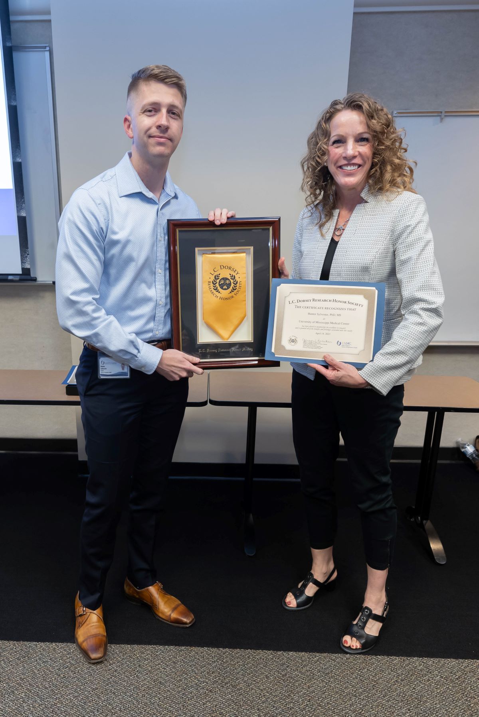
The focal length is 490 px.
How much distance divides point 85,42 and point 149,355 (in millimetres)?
1812

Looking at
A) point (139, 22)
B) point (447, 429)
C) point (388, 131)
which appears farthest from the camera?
point (447, 429)

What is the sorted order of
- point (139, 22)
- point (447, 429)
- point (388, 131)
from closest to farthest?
point (388, 131), point (139, 22), point (447, 429)

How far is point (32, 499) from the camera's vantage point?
8.71 ft

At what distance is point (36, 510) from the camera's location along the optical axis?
8.36 feet

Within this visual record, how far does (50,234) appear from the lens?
2807 millimetres

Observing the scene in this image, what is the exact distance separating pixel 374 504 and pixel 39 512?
177 cm

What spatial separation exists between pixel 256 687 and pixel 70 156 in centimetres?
244

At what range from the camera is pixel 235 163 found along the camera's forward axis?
8.30 ft

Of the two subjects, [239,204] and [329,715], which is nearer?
[329,715]

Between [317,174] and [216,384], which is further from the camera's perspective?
[216,384]

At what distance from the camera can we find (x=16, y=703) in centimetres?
148

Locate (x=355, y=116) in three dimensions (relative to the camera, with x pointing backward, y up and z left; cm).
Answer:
(-143, 71, -34)

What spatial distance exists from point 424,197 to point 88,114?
1885 millimetres

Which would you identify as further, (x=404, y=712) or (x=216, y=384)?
(x=216, y=384)

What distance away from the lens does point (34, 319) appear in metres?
2.95

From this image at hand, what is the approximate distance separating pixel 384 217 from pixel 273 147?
4.20ft

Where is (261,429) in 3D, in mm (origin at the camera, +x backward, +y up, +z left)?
(-2949, -429, -134)

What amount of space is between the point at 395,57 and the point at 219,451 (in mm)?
2441

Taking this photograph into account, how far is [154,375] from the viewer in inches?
62.3

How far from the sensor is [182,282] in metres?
1.53

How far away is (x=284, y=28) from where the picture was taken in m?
2.35

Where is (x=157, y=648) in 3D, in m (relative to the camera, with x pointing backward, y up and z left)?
(-1.69, -1.00, 0.28)
